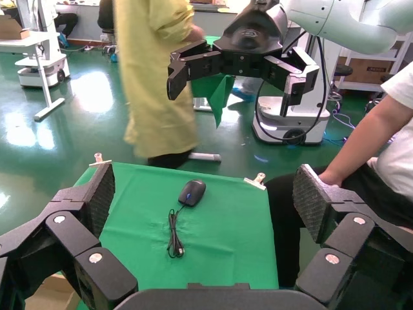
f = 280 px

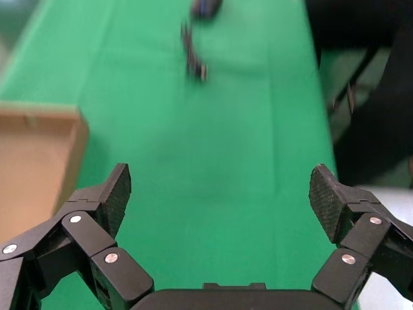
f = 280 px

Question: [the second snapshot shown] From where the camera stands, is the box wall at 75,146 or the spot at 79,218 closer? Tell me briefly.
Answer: The nearer one is the spot at 79,218.

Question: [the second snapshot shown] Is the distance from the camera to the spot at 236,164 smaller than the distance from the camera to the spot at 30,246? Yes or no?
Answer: No

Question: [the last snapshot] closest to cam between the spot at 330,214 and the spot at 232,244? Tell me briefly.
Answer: The spot at 330,214 is the nearer one.

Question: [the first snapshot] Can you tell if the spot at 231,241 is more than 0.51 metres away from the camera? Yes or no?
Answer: Yes

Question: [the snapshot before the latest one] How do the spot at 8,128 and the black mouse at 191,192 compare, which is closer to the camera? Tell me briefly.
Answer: That would be the black mouse at 191,192.

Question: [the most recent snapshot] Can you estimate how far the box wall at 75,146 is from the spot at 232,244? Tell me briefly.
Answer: approx 0.26 metres

